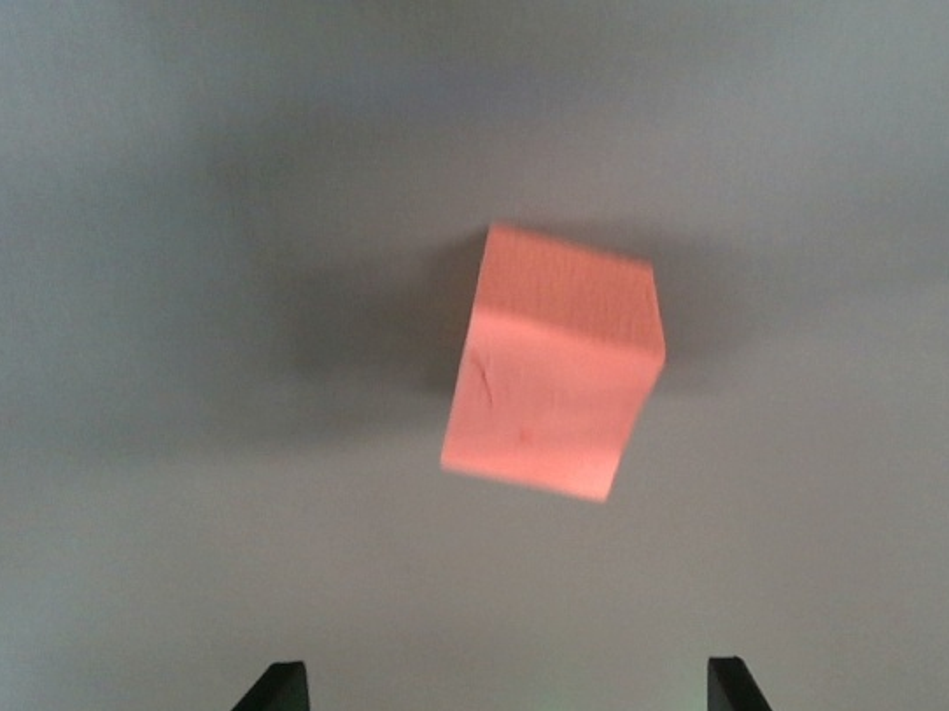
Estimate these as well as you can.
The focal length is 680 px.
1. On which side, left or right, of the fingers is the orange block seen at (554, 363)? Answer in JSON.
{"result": "right"}
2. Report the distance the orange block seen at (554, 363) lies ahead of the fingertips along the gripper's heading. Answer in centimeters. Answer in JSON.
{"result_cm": 4.9}
